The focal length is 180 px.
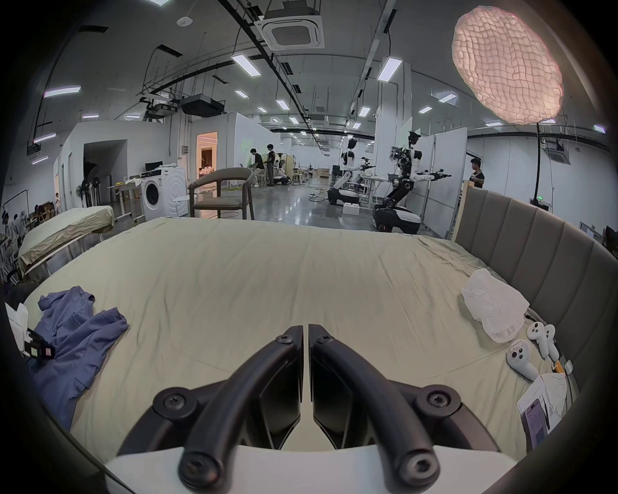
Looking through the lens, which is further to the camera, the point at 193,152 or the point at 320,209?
the point at 193,152

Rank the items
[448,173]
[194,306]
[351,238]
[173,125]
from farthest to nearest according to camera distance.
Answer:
1. [173,125]
2. [448,173]
3. [351,238]
4. [194,306]

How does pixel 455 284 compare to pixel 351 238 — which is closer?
pixel 455 284

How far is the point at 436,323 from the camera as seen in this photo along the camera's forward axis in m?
0.340

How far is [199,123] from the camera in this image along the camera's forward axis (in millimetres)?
5571

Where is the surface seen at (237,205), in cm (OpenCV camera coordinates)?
(-62.4, -36.2, 149.1)

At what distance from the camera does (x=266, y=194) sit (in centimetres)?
489.3

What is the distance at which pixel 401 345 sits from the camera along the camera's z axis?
0.970 feet

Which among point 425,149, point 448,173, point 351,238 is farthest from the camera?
point 425,149

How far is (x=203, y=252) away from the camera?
57.4 cm

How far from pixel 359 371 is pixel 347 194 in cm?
396.1

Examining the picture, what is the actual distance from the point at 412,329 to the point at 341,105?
854.6 cm

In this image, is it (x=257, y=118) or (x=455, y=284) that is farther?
(x=257, y=118)

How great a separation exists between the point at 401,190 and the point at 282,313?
254.2cm

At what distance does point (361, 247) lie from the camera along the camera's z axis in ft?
2.363

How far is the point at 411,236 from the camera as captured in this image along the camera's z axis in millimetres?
896

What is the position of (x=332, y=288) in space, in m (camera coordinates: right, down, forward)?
(0.061, 0.106, 0.459)

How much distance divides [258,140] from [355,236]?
764.6cm

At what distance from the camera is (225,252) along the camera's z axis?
1.928 ft

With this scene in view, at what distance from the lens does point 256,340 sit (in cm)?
29.7

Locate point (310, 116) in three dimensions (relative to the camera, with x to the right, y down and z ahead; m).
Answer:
(0.046, -5.605, 6.519)

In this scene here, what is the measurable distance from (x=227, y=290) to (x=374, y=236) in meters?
0.695

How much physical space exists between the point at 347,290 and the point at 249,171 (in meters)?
1.741
